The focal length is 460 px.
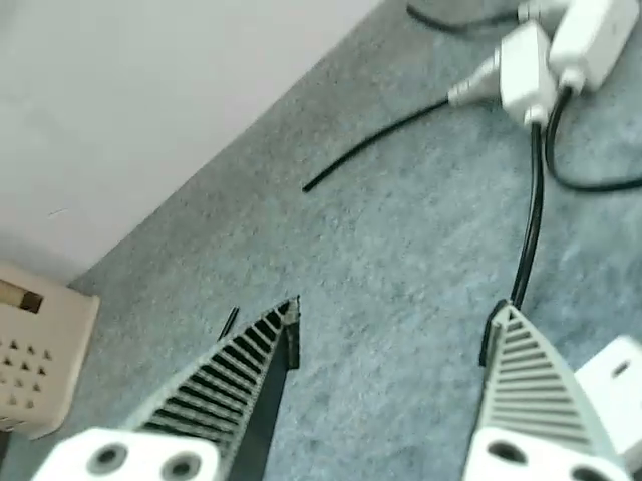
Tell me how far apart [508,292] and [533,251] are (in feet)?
0.08

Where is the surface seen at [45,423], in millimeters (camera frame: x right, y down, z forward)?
(-226, 159, 387)

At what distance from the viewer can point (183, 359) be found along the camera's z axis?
1.088ft

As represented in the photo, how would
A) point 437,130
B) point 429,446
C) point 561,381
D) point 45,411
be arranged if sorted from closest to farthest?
point 561,381, point 429,446, point 437,130, point 45,411

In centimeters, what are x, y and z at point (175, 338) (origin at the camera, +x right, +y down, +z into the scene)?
(-10.6, 7.9, 35.2)

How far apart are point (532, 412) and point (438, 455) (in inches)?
4.92

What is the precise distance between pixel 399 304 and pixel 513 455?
0.555 ft

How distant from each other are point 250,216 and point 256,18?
20.0cm

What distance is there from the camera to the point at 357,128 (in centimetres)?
34.4

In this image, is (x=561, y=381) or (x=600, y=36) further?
(x=600, y=36)

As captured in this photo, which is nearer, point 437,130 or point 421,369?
point 421,369

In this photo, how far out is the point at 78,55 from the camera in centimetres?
41.9

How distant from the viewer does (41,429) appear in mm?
391

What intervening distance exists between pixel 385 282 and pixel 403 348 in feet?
0.14

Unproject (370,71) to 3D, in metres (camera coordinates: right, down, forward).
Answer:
(0.046, -0.132, 0.367)

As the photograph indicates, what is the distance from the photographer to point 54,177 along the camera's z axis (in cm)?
49.3

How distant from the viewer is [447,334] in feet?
0.72

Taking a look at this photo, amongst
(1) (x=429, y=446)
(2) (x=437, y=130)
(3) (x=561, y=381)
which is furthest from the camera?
(2) (x=437, y=130)

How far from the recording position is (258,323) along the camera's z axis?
0.12 metres

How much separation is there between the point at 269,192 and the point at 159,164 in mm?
196

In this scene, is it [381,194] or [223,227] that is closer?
[381,194]

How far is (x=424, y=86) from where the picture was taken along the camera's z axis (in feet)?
1.05

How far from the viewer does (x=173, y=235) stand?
0.45 metres
